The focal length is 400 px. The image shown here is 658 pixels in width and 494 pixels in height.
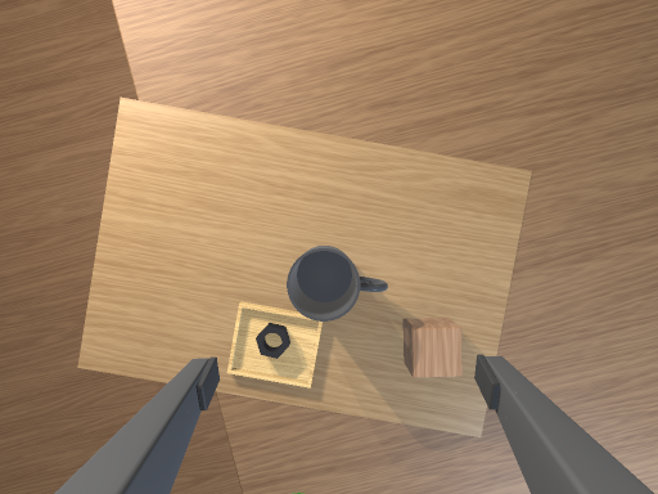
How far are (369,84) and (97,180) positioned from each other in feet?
4.26

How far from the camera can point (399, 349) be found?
1.757 feet

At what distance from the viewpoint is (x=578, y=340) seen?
0.54 metres

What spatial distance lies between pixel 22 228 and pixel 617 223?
1773 millimetres

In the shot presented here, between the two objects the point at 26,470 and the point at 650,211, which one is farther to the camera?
the point at 26,470

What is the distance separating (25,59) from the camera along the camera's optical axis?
4.737ft

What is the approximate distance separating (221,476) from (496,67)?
1.59m

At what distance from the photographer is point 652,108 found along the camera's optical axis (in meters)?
0.53

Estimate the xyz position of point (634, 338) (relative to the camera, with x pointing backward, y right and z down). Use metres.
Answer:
(-0.537, 0.410, 0.124)

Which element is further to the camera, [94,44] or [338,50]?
[94,44]

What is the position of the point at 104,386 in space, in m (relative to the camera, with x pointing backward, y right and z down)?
(-1.482, -0.833, 0.518)

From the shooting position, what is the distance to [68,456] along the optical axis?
4.890ft

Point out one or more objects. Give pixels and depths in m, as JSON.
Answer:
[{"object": "cube", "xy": [432, 347], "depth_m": 0.476}, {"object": "nut", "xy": [273, 350], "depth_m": 0.517}, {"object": "mug", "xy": [327, 283], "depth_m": 0.528}, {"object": "tray", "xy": [289, 362], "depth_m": 0.533}]

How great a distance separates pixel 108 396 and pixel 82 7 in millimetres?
1423

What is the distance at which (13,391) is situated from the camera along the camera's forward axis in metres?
1.48

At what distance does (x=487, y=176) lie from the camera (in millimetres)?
529

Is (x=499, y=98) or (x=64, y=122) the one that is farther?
(x=64, y=122)

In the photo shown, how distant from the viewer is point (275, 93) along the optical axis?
0.53m
